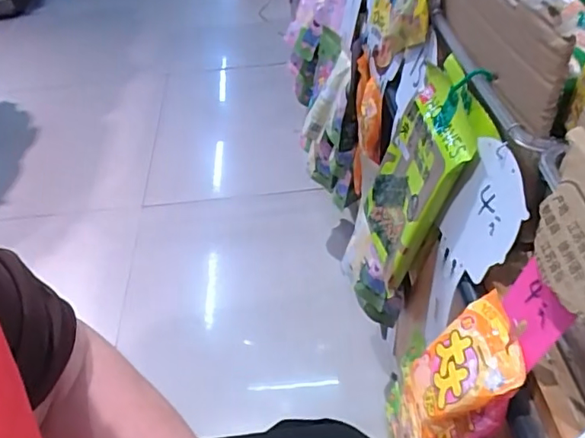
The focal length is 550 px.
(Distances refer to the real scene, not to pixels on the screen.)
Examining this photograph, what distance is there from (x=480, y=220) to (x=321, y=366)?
729mm

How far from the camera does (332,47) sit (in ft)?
3.417

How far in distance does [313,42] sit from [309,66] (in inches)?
3.52

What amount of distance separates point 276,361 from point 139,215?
1.868 ft

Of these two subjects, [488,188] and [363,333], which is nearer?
[488,188]

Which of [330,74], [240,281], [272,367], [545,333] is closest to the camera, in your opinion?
[545,333]

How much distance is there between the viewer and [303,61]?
1261 mm

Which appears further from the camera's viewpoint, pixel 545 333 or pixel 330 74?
pixel 330 74

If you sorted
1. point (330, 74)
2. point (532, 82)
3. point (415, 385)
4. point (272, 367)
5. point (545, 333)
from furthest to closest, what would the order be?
point (272, 367) → point (330, 74) → point (415, 385) → point (532, 82) → point (545, 333)

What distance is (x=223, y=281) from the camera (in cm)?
132.0

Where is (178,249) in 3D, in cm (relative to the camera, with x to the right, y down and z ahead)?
(-29.0, 7.8, 138.6)

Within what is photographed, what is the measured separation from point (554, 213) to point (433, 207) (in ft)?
0.555

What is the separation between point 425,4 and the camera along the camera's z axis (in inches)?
23.75

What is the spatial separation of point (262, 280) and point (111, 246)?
411 mm

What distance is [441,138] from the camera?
0.530 meters

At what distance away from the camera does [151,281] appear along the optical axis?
52.17 inches

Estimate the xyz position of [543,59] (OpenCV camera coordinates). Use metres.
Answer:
(0.186, -0.119, 0.418)

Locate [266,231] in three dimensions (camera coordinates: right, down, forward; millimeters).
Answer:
(-66, 32, 1405)

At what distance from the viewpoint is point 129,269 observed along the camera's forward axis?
1.353m

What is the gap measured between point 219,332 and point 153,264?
268 mm

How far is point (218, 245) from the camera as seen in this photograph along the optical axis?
138.6cm

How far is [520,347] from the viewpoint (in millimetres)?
416

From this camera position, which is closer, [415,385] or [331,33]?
[415,385]
